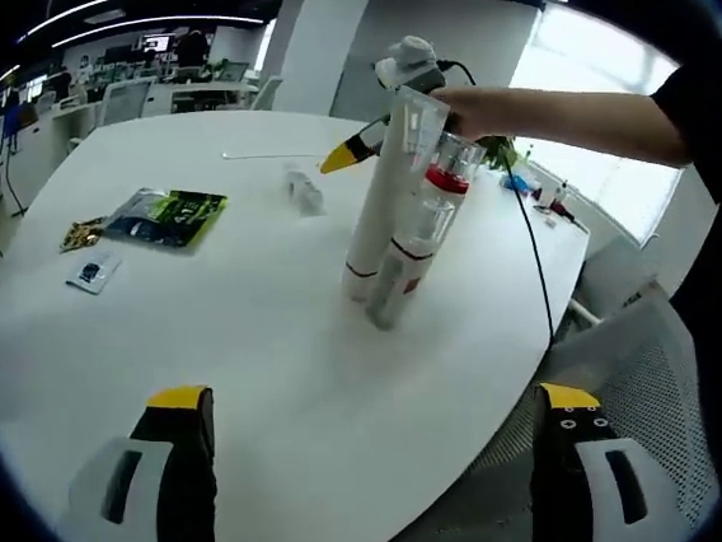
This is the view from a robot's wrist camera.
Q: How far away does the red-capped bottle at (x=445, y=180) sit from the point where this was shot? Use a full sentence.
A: The camera sees the red-capped bottle at (x=445, y=180) at a depth of 214 millimeters.
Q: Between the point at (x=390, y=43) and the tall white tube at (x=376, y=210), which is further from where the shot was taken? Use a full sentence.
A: Seen from the camera, of the tall white tube at (x=376, y=210) and the point at (x=390, y=43) the further one is the point at (x=390, y=43).
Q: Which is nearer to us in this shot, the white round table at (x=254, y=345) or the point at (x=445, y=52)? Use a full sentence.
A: In this photo, of the white round table at (x=254, y=345) and the point at (x=445, y=52), the one closer to the camera is the white round table at (x=254, y=345).
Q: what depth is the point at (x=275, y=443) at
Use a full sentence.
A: In camera coordinates, the point at (x=275, y=443) has a depth of 139 millimeters.
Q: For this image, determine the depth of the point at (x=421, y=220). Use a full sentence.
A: The point at (x=421, y=220) lies at roughly 179 millimeters from the camera.
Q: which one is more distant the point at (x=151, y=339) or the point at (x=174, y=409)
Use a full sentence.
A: In this photo, of the point at (x=151, y=339) and the point at (x=174, y=409), the more distant one is the point at (x=151, y=339).
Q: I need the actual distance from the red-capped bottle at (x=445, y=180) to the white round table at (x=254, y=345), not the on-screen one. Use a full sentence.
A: The straight-line distance between the red-capped bottle at (x=445, y=180) and the white round table at (x=254, y=345) is 206 millimeters.
